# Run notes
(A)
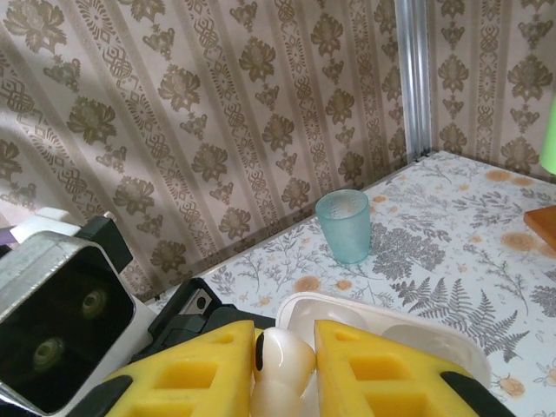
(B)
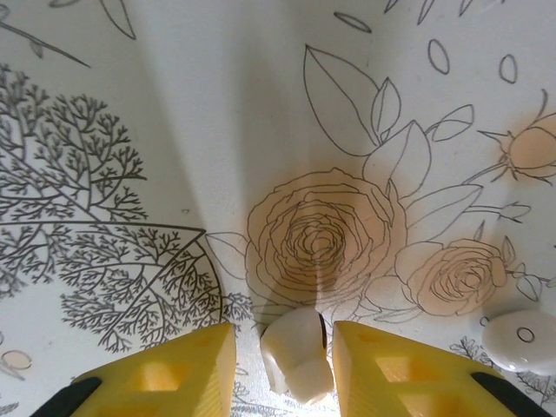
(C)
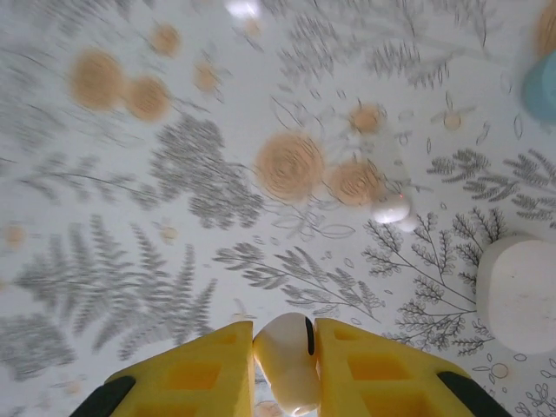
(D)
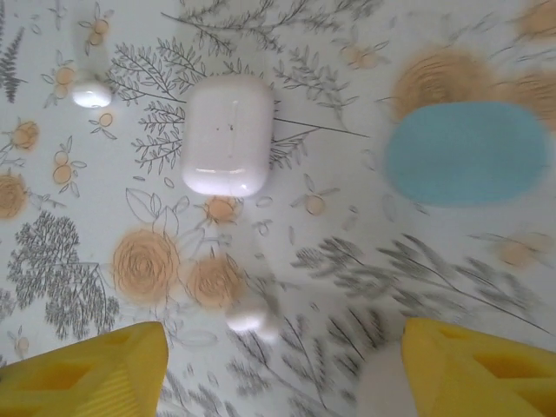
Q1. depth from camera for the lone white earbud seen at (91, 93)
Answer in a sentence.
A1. Seen from the camera, the lone white earbud seen at (91, 93) lies at a depth of 187mm.

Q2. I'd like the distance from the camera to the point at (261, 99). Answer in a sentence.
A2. The scene depth at the point at (261, 99) is 158mm.

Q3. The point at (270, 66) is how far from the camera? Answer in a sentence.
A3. The estimated depth of the point at (270, 66) from the camera is 178mm.

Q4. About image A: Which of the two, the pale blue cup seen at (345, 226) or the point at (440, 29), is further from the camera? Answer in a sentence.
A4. Of the pale blue cup seen at (345, 226) and the point at (440, 29), the one with the larger depth is the point at (440, 29).

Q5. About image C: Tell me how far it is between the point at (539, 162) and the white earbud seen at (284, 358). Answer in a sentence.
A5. The distance from the point at (539, 162) to the white earbud seen at (284, 358) is 187mm.

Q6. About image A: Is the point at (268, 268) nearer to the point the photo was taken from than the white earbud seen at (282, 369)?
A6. No.

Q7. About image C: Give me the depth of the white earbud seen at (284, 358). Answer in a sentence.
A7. The scene depth at the white earbud seen at (284, 358) is 84mm.

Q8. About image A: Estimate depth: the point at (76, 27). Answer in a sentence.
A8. Along the camera's viewing axis, the point at (76, 27) is 460mm out.

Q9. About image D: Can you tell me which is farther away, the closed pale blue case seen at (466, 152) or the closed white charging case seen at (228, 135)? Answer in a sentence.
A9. Looking at the closed pale blue case seen at (466, 152) and the closed white charging case seen at (228, 135), the one further back is the closed white charging case.

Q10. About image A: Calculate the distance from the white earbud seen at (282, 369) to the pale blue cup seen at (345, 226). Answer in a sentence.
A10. The estimated distance from the pale blue cup seen at (345, 226) to the white earbud seen at (282, 369) is 400mm.

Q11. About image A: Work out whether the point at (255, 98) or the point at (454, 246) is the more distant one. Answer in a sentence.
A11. Between the point at (255, 98) and the point at (454, 246), the one lying at greater depth is the point at (255, 98).

